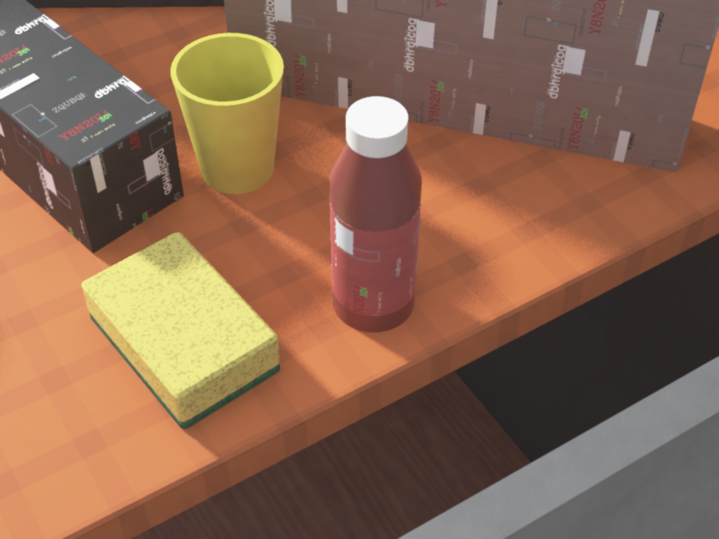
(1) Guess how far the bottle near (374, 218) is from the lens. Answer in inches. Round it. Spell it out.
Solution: twenty-three inches
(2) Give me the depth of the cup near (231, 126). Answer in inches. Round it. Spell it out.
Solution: twenty-seven inches
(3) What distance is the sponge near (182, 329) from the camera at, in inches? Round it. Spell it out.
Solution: twenty-five inches
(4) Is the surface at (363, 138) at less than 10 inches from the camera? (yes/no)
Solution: no
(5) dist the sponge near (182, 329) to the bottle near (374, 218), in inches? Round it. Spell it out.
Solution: five inches
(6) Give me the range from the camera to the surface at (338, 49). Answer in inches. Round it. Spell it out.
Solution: twenty-nine inches
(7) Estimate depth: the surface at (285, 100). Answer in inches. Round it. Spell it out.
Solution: thirty-one inches
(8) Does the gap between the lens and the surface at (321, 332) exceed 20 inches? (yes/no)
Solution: yes
